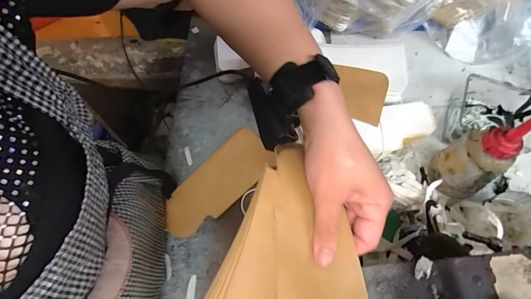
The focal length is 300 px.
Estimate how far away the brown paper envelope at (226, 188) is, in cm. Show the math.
Endpoints: (167, 229), (261, 142)
Real span ~ 17.9 cm
Span in pixels = sqrt((261 - 167)**2 + (229 - 142)**2) = 128 px
Depth = focal length * real span / span in pixels = 300 * 17.9 / 128 = 42.0 cm
